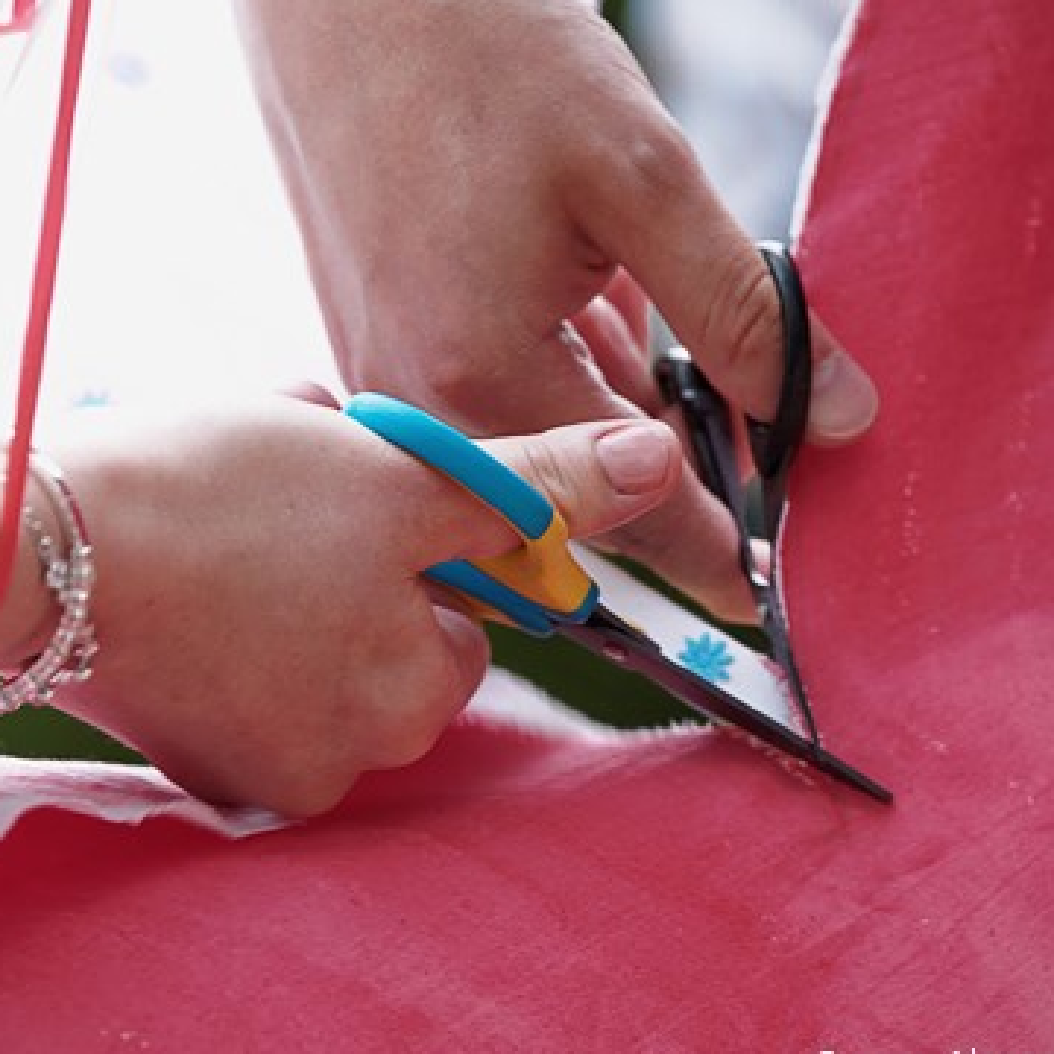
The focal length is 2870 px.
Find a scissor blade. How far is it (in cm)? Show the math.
Position in the image: (709, 695)
Endpoints: (563, 625), (891, 797)
Span in pixels = √((891 - 563)² + (797 - 625)²) = 370 px
True span ≈ 7.7 cm
Depth = focal length · true span / span in pixels = 2870 · 7.7 / 370 = 59.7 cm
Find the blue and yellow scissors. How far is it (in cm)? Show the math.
Position in the image: (575, 592)
Endpoints: (352, 405), (885, 791)
Span in pixels = √((885 - 352)² + (791 - 405)²) = 658 px
True span ≈ 13.4 cm
Depth = focal length · true span / span in pixels = 2870 · 13.4 / 658 = 58.4 cm
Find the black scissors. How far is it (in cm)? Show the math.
Position in the image: (768, 464)
Endpoints: (762, 247), (815, 750)
Span in pixels = √((815 - 762)² + (750 - 247)²) = 506 px
True span ≈ 11.7 cm
Depth = focal length · true span / span in pixels = 2870 · 11.7 / 506 = 66.4 cm
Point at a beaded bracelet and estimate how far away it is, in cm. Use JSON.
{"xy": [54, 575], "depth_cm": 51.6}
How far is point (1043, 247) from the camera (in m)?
0.664
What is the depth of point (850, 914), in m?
0.561
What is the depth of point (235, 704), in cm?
54.9
